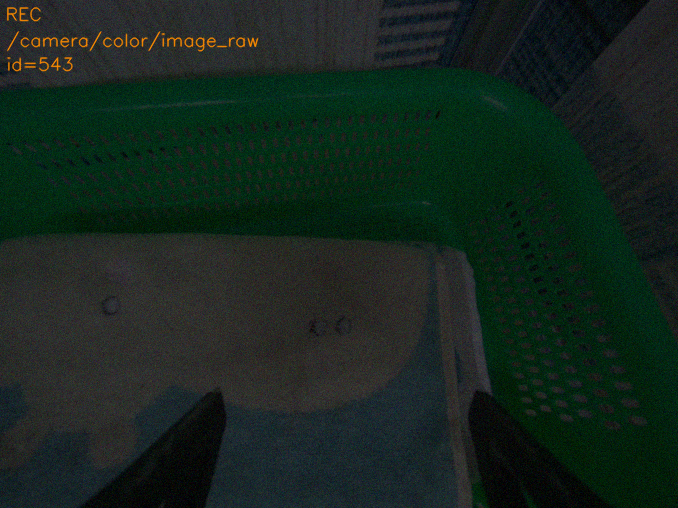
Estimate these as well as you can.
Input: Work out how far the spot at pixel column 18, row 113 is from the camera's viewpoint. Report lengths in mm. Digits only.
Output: 145
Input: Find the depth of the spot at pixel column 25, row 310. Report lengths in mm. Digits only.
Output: 157
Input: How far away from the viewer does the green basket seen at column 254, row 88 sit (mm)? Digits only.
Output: 157
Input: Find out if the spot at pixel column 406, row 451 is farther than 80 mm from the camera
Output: Yes.
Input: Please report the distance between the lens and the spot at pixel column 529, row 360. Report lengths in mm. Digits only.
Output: 188
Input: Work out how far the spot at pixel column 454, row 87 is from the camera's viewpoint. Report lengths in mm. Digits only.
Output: 170
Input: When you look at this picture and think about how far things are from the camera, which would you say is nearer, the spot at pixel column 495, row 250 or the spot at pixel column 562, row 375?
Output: spot at pixel column 562, row 375
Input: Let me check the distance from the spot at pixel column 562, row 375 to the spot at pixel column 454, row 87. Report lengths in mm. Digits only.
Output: 175
